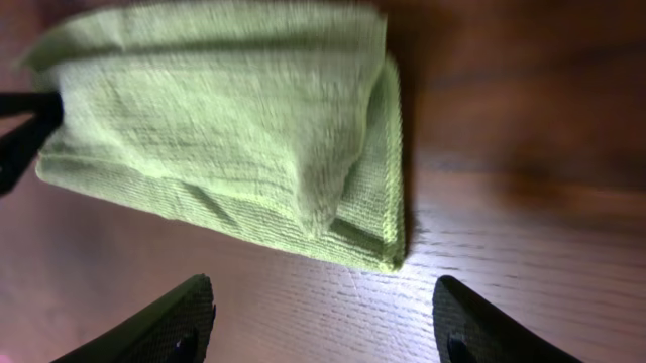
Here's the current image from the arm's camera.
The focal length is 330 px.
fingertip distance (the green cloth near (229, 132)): 8.4 cm
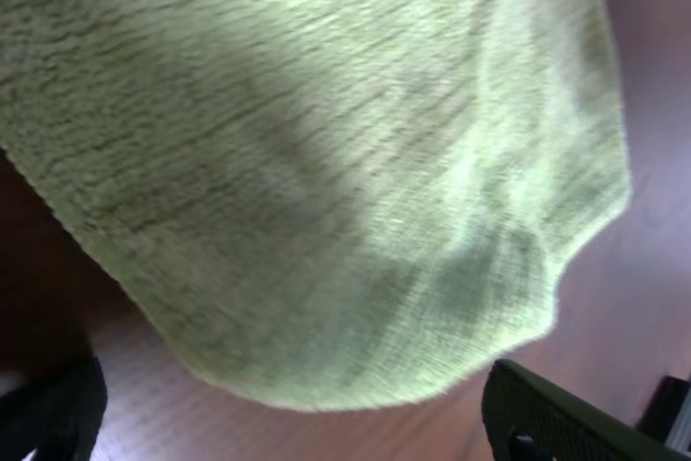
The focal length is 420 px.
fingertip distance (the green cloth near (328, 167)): 6.8 cm
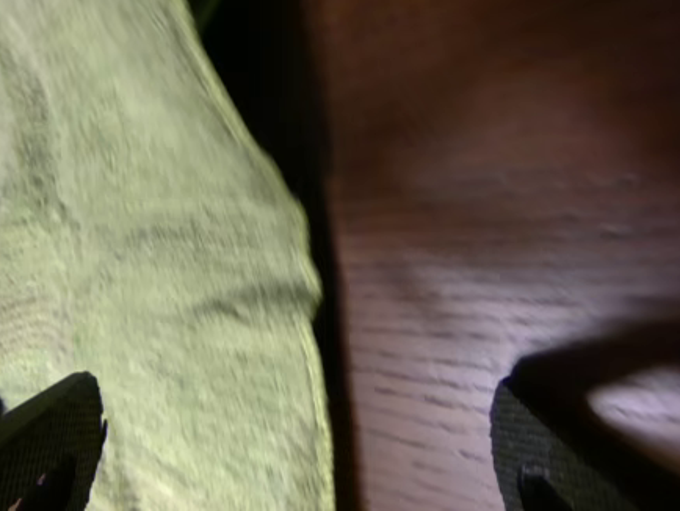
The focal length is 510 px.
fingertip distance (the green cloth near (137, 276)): 8.6 cm
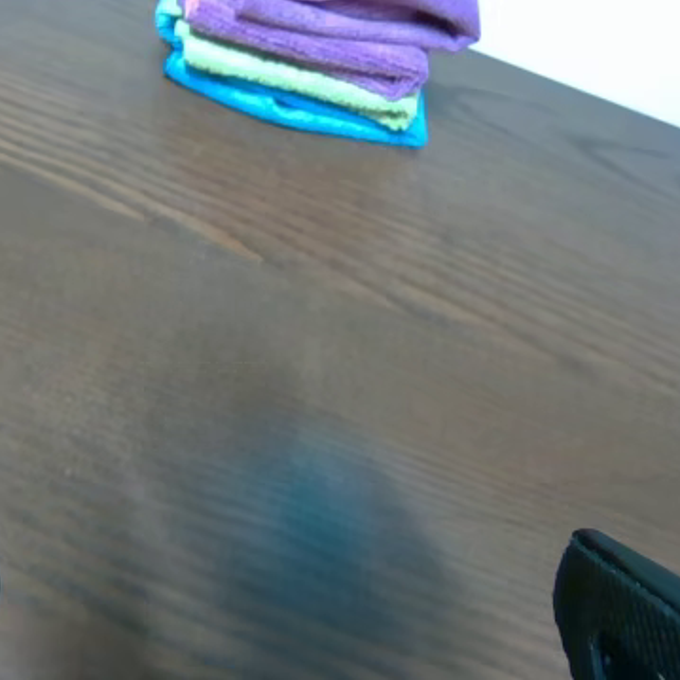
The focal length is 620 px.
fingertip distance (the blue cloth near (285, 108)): 33.4 cm
